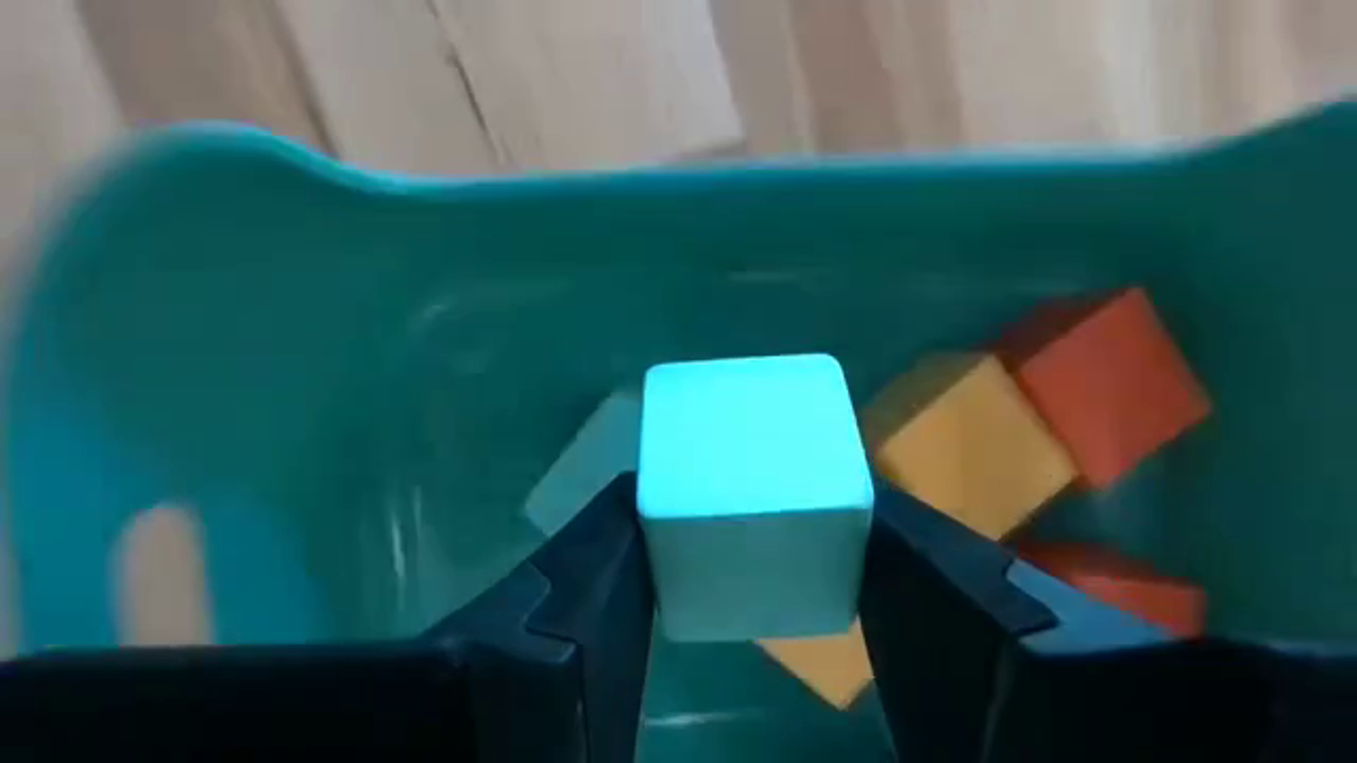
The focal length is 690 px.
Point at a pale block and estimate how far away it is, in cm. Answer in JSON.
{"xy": [963, 446], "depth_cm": 13.9}
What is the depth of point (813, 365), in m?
0.104
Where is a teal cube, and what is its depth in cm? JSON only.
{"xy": [755, 477], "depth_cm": 8.7}
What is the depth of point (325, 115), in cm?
15.5
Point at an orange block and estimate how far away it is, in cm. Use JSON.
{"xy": [1090, 357], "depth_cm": 13.8}
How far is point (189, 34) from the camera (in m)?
0.151
